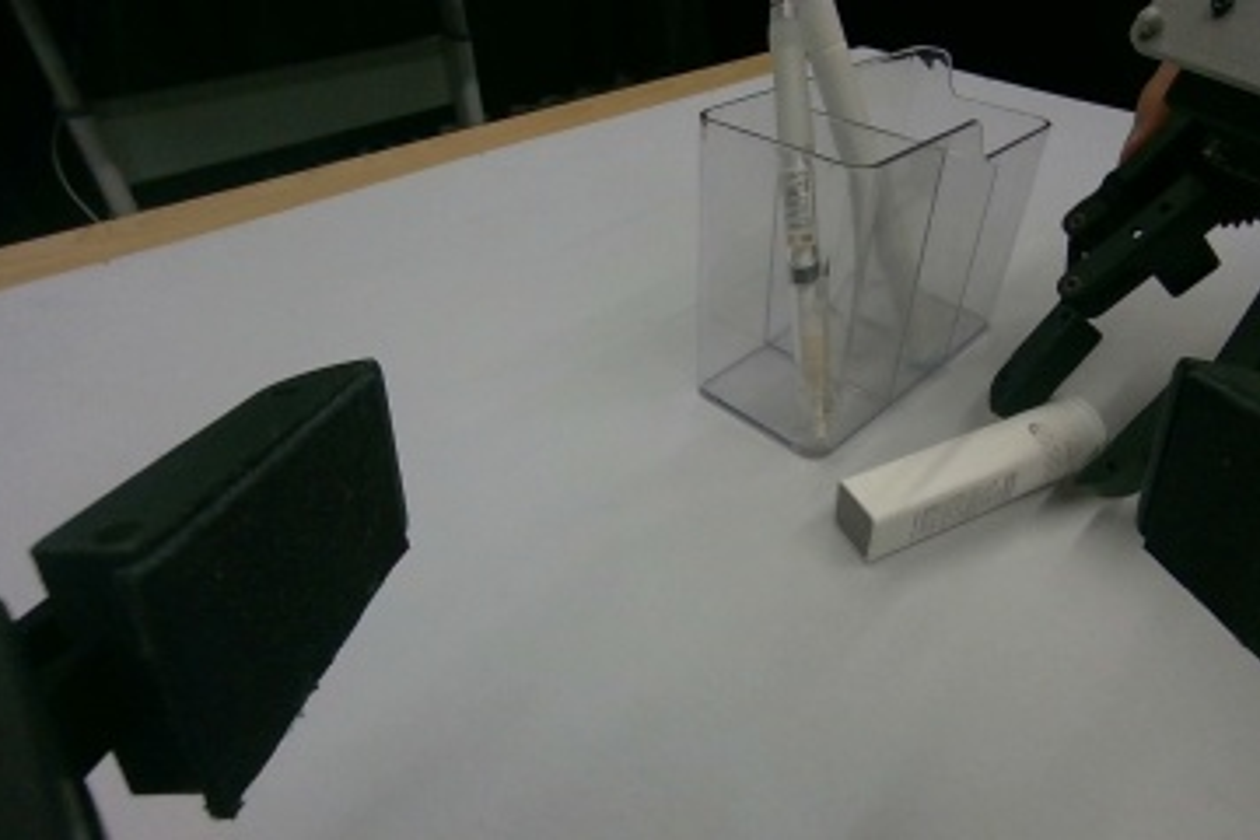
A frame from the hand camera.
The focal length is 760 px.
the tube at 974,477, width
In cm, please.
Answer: Approx. 2.5cm.
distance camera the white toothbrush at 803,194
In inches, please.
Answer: Approx. 8.2in.
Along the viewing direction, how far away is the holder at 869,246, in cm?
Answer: Approx. 21.4cm.
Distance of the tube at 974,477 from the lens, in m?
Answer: Approx. 0.227m.
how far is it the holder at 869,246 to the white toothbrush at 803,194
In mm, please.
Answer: Approx. 24mm.
